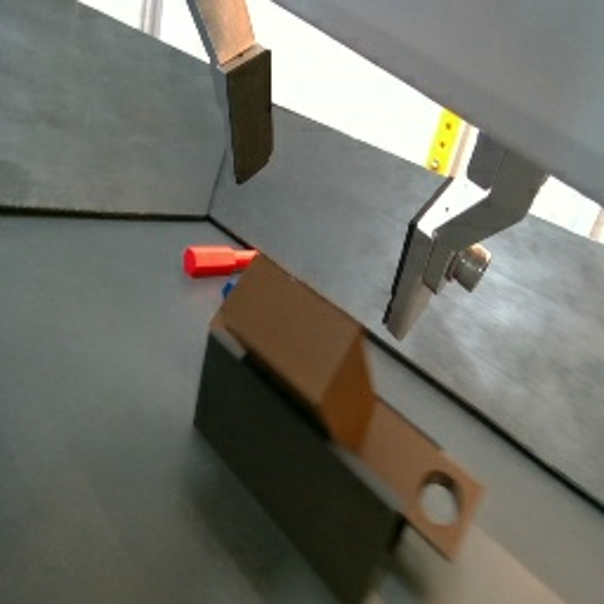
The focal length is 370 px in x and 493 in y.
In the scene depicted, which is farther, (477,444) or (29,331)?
(477,444)

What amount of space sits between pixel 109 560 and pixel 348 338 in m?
0.118

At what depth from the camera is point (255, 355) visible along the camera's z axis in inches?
6.44

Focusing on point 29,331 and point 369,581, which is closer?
point 369,581

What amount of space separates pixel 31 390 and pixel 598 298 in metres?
0.472

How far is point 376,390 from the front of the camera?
0.328 metres

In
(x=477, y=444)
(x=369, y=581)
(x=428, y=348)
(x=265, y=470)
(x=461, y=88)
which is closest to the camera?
(x=461, y=88)

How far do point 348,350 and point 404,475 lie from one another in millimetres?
74

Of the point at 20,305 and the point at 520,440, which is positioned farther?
the point at 520,440

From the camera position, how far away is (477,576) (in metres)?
0.205

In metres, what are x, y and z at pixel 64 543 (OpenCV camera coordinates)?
(-0.093, 0.073, 0.148)

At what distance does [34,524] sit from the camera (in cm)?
15.0

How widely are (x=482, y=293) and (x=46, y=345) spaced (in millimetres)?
392

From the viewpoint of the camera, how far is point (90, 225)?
15.69 inches

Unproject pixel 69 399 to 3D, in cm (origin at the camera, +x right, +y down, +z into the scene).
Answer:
(-12.6, 4.0, 20.6)

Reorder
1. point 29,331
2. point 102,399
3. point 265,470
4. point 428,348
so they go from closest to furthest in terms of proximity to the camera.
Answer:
1. point 265,470
2. point 102,399
3. point 29,331
4. point 428,348

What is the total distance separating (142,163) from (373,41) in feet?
1.513

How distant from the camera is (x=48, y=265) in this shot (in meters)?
0.306

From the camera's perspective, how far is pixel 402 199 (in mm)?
469

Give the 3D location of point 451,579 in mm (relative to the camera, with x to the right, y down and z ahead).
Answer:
(85, 111, 197)

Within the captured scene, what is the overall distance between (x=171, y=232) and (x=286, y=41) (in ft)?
1.659

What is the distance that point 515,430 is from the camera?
32.9 centimetres

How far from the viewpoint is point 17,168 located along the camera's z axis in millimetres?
357
